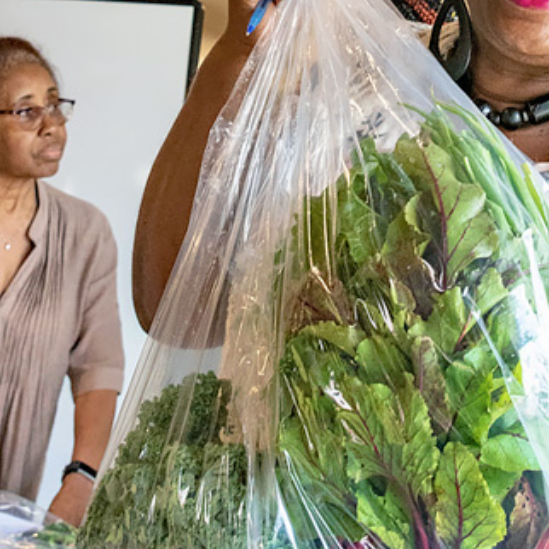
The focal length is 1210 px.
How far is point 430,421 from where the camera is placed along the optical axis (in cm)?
61

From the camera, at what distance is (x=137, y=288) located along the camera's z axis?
42.1 inches

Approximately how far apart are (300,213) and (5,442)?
6.84ft

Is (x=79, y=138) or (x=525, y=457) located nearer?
(x=525, y=457)

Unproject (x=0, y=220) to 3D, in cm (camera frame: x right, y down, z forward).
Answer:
(-64, -13, 284)

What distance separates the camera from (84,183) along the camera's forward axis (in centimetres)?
315

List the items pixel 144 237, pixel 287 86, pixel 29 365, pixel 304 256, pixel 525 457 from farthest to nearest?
1. pixel 29 365
2. pixel 144 237
3. pixel 287 86
4. pixel 304 256
5. pixel 525 457

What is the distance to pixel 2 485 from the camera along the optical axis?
268 cm

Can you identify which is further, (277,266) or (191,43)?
(191,43)

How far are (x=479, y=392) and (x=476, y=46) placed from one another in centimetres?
51

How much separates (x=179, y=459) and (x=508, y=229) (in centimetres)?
22

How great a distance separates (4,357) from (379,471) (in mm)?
2207

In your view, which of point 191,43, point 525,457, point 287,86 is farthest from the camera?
point 191,43

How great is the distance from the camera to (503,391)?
0.61 m

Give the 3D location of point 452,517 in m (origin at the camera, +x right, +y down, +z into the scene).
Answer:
(0.09, 0.12, 0.59)

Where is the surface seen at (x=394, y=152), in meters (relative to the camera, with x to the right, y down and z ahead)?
(0.07, -0.07, 0.71)

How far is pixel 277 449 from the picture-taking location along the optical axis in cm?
64

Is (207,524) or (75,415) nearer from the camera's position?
(207,524)

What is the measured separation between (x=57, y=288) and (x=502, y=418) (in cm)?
229

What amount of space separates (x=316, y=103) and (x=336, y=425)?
301mm

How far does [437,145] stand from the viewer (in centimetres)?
69

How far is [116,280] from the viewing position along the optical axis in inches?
117

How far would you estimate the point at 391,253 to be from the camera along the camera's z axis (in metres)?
0.66
